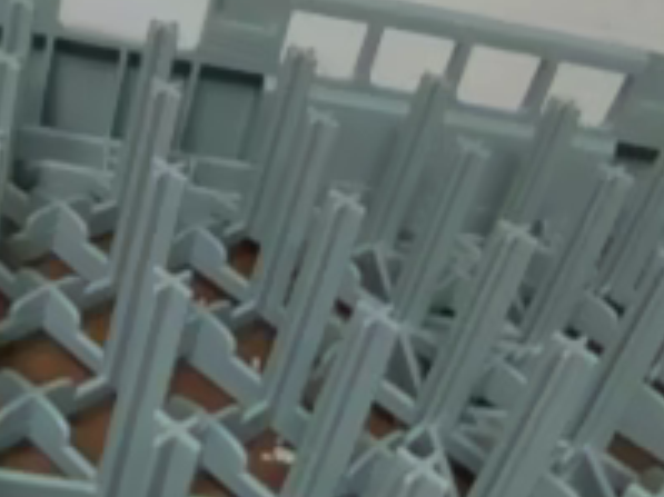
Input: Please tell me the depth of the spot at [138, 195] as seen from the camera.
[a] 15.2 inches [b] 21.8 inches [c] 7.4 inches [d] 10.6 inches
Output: a
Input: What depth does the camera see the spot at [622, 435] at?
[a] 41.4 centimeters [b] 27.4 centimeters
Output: a
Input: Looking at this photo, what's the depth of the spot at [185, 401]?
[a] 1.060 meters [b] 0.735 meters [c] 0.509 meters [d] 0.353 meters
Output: d
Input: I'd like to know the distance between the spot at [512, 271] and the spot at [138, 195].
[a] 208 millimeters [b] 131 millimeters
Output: b
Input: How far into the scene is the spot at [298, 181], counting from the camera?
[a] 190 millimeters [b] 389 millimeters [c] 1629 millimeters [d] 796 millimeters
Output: b
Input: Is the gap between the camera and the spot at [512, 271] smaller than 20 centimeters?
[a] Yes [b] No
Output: b
